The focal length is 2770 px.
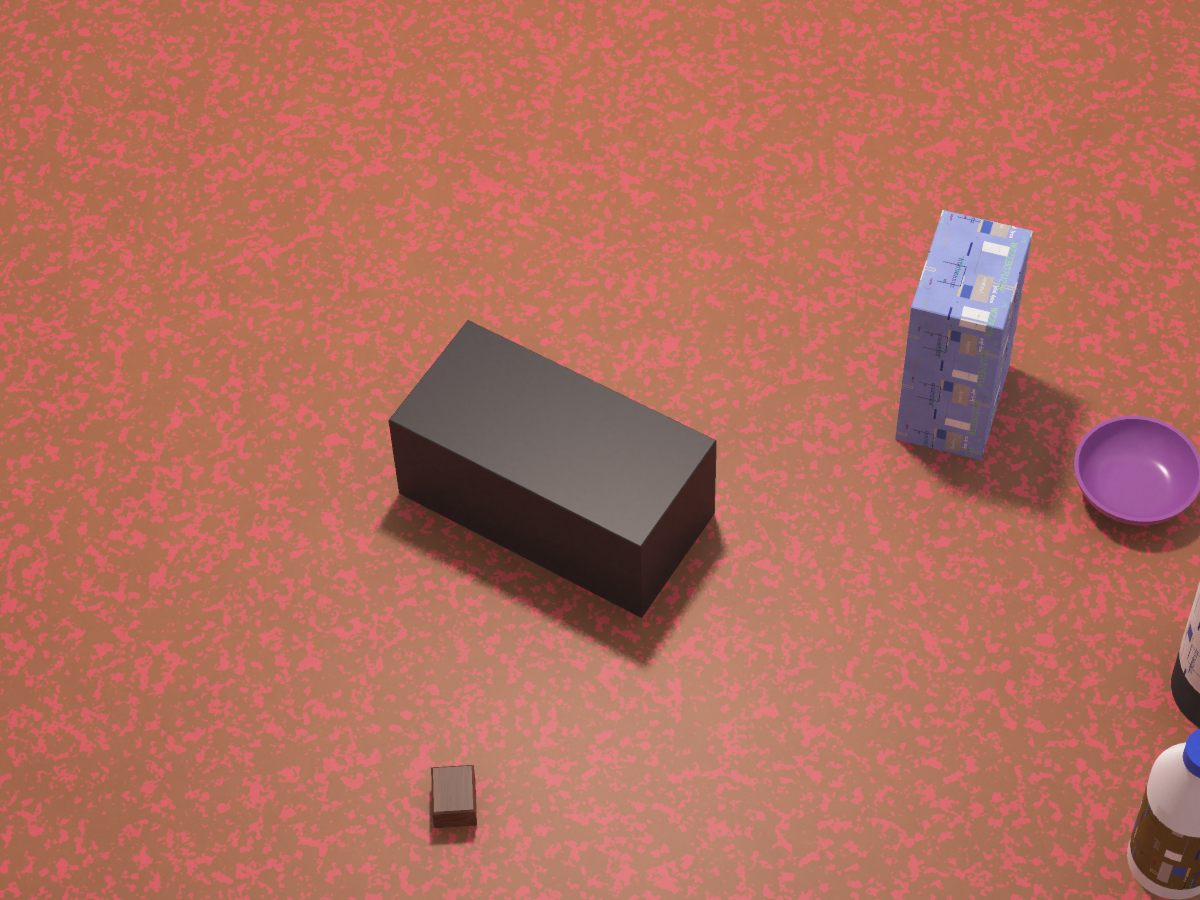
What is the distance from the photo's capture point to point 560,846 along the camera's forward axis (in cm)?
188.2

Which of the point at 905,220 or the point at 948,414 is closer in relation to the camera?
the point at 948,414

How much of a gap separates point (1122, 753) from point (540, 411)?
0.471 meters

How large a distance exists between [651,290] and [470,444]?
264mm

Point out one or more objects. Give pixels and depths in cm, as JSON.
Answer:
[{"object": "box", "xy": [554, 467], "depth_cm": 194.1}]

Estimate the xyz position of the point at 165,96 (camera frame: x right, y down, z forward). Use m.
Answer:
(-0.356, -0.290, 2.271)

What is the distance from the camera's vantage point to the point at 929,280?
1.943 m

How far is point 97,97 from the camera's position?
227.2cm

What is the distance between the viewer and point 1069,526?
6.622ft

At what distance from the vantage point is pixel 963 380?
6.495 ft

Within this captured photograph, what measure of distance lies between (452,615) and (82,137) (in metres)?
0.553

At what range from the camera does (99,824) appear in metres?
1.898

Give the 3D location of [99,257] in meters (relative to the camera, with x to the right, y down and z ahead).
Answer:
(-0.394, -0.151, 2.177)

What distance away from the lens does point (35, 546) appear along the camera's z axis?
2026mm

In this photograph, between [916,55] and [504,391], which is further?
[916,55]

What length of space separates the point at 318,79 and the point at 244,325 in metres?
0.256

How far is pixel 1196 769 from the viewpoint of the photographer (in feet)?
5.698
